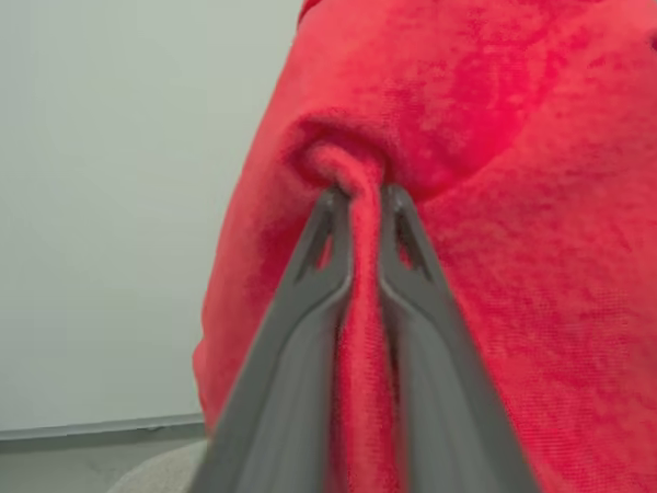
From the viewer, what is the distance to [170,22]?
475 millimetres

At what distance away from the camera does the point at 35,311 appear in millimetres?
700

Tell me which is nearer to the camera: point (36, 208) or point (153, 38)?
point (153, 38)

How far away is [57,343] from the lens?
731mm

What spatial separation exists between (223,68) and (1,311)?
453 millimetres

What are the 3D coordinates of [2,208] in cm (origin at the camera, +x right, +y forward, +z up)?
(-36.8, 61.0, 4.3)

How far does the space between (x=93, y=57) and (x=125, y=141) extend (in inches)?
3.55

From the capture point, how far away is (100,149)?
557 millimetres

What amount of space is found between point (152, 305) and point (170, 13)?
1.182 feet

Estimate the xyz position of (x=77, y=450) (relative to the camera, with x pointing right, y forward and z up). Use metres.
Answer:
(-0.353, 0.800, -0.285)

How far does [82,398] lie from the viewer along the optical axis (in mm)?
793

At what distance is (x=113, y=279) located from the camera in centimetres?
66.2

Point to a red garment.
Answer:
[521, 160]

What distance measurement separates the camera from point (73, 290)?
676 millimetres

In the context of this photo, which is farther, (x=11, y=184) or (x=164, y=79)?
(x=11, y=184)

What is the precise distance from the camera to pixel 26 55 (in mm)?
501

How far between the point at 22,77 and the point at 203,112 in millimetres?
180
